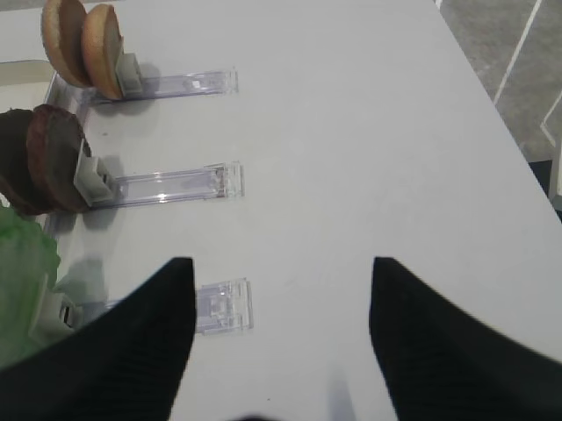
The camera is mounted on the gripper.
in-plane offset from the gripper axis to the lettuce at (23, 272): Left 14.8cm; down 6.3cm.
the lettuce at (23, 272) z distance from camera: 24.7cm.
